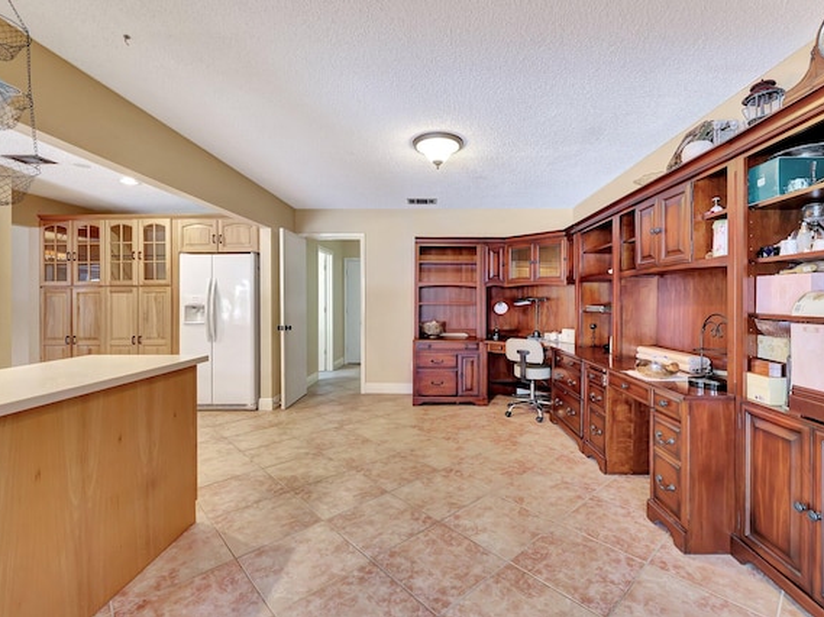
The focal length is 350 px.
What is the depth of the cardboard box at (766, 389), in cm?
162.4
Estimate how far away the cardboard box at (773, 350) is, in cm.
165.3
